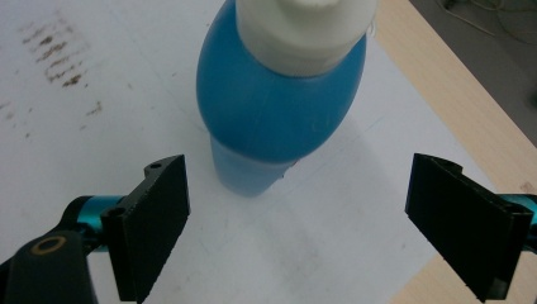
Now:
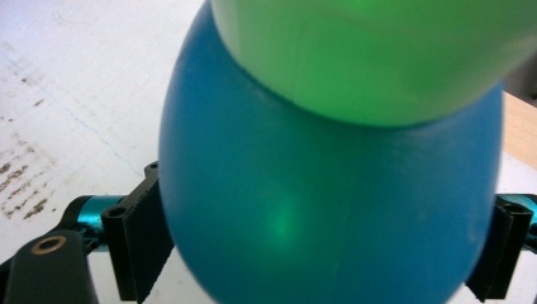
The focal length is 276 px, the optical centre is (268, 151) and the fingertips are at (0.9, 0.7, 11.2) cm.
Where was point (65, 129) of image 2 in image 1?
[99, 19]
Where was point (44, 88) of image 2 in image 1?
out of view
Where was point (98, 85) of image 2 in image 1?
out of view
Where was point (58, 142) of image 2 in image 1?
[93, 29]
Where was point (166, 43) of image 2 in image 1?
out of view
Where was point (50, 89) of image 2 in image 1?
out of view
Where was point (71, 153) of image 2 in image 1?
[104, 42]
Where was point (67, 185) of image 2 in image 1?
[98, 68]
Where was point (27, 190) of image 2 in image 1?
[65, 63]
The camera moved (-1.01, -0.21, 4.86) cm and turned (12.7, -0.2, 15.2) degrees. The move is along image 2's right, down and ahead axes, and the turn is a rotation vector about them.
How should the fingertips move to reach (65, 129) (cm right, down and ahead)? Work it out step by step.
Match in image 1: (99, 19)
Lens distortion: small
Without the rotation = (99, 19) rotated by (-12.7, 0.2, -15.2) degrees = (91, 132)
Parallax in x = 91 - 65 = 26 px
Pixels from centre = 91 - 268 = -177 px
Depth = (focal length * move right - pixels from centre * move ahead) / parallax = (276 * (-1.01) - (-177) * 4.86) / 26 = (-278.76 - (-860.22)) / 26 = 581.46 / 26 = 22.4 cm
Right of the camera ≈ -16.7 cm
Down from the camera ≈ -1.8 cm
Offset = (right, down, depth) - fingertips = (-16.7, -1.8, 22.4) - (0.9, 0.7, 11.2) = (-17.6, -2.5, 11.2) cm
Between the fingers? no
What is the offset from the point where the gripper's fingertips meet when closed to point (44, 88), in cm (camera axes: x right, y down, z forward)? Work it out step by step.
Match in image 1: out of view, so can't triangulate
Depth by eye ≈ 23.6 cm
Right of the camera ≈ -19.3 cm
Down from the camera ≈ -5.5 cm
Offset = (right, down, depth) - fingertips = (-19.3, -5.5, 23.6) - (0.9, 0.7, 11.2) = (-20.2, -6.2, 12.4) cm
Between the fingers? no
